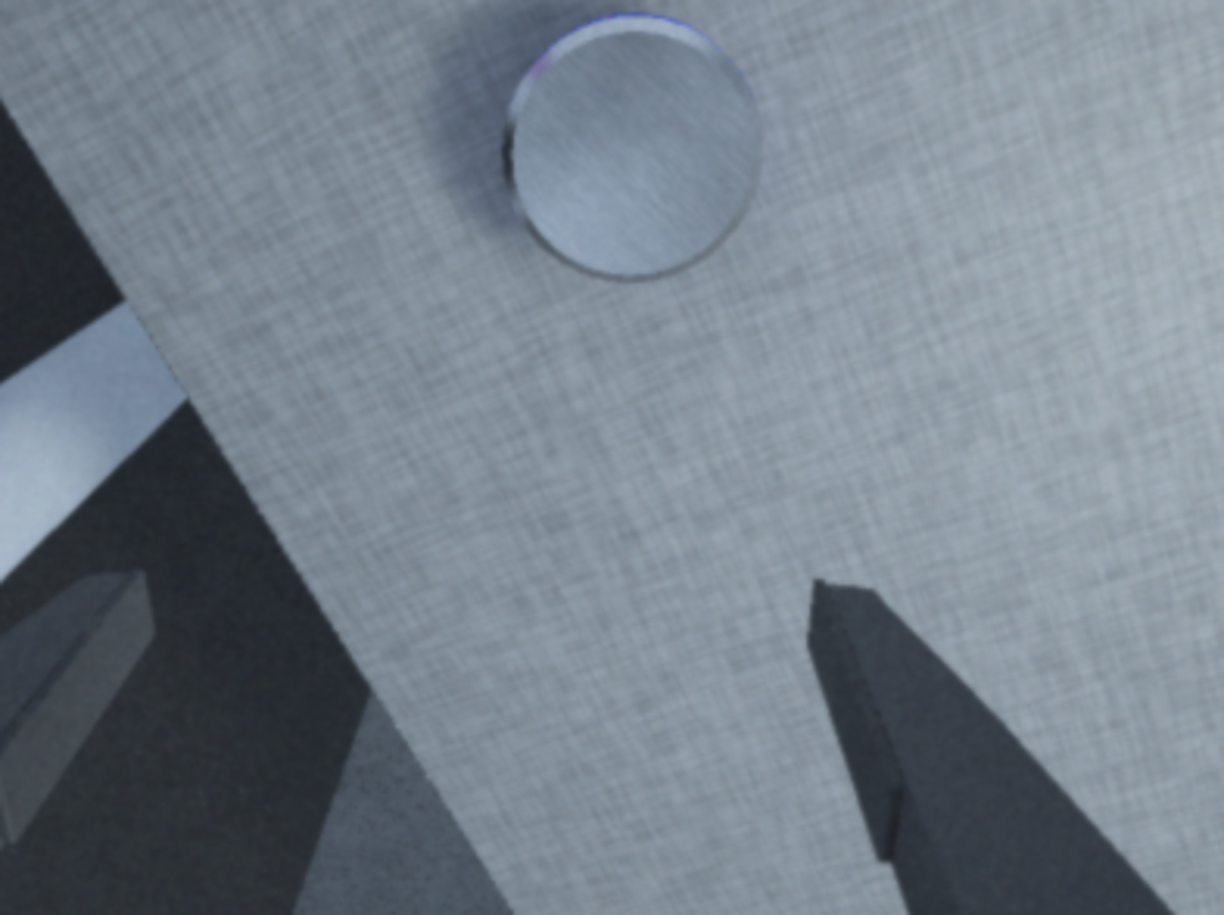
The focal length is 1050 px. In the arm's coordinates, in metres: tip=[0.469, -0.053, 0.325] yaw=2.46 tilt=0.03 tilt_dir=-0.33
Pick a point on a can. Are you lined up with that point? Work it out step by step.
Can: at (633, 147)
Spot straight below the gripper: (583, 152)
Offset right in the picture ≈ 0.016 m
Offset up in the picture ≈ 0.001 m
Picture right, in the arm's axes = (cos(yaw), sin(yaw)) = (cos(2.46), sin(2.46)) = (-0.777, 0.630)
Picture up, in the arm's axes = (-sin(yaw), cos(yaw)) = (-0.630, -0.777)
Move = offset right * picture right + offset up * picture up = 0.016 * (-0.777, 0.630) + 0.001 * (-0.630, -0.777) = (-0.013, 0.009) m
Target = tip + move = (0.469, -0.053) + (-0.013, 0.009) = (0.456, -0.044) m
Length of the move = sqrt((-0.013)^2 + 0.009^2) = 0.016 m
Lined up (within 0.02 m)? 0.016 < 0.02, so yes
